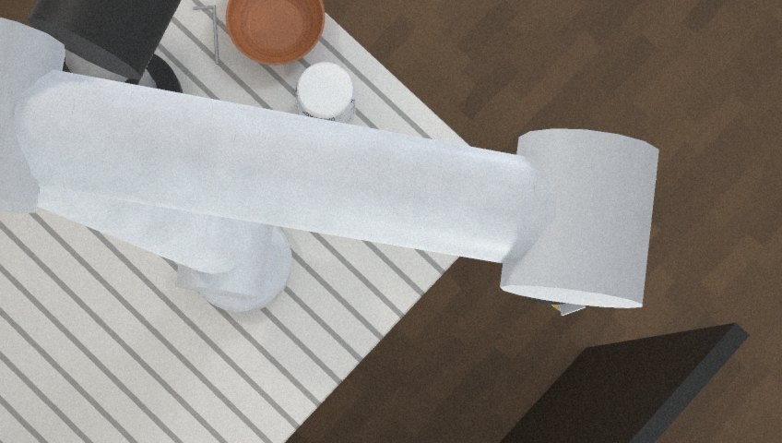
the bowl at pixel (275,29) depth value: 1.49 m
distance point (56,176) to the bowl at pixel (275,29): 0.82 m
the jar at pixel (326,93) farther than point (56,176) by: 0.67 m
